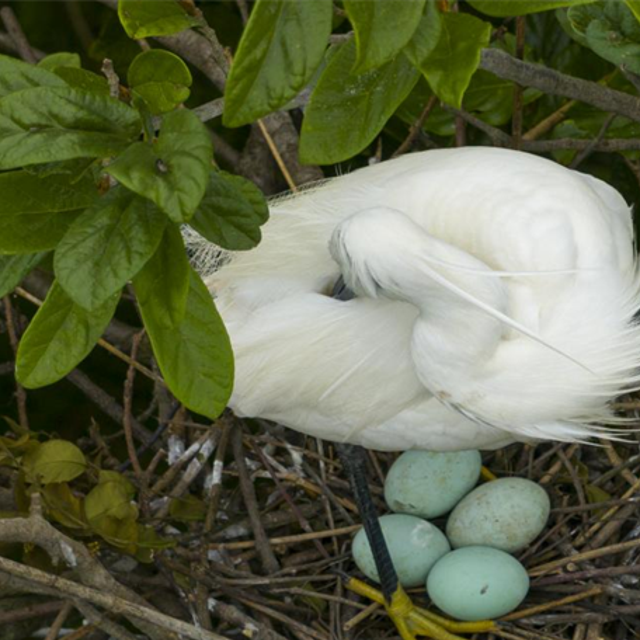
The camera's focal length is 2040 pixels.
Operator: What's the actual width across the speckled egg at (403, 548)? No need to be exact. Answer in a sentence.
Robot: The breadth of the speckled egg at (403, 548) is about 33 mm.
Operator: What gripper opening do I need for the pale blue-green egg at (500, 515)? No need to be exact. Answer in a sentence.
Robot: From the image, the width of the pale blue-green egg at (500, 515) is estimated at 32 mm.
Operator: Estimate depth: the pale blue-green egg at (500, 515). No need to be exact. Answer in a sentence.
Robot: The camera depth at the pale blue-green egg at (500, 515) is 907 mm.
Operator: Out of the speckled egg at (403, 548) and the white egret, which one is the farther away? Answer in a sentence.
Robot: Between the speckled egg at (403, 548) and the white egret, the one lying at greater depth is the speckled egg.
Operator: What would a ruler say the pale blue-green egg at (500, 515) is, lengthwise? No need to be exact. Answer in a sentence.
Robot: The length of the pale blue-green egg at (500, 515) is about 48 mm.
